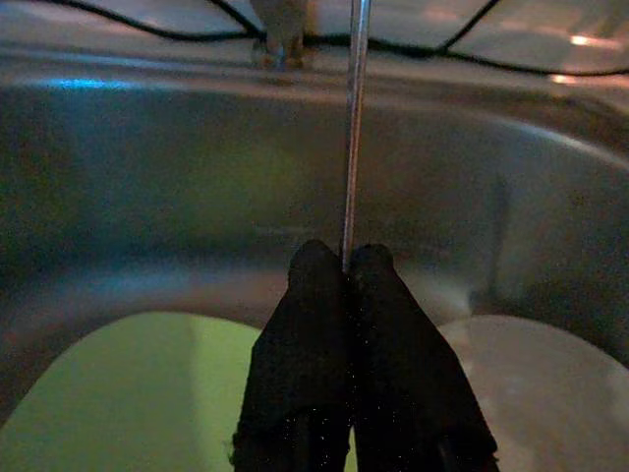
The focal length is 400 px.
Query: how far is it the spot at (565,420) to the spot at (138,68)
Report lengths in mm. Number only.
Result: 351
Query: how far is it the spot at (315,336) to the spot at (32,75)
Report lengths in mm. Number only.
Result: 254
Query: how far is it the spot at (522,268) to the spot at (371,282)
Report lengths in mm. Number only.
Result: 287
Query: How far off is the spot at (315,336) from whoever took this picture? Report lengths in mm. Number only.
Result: 63
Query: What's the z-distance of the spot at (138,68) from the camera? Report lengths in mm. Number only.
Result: 250
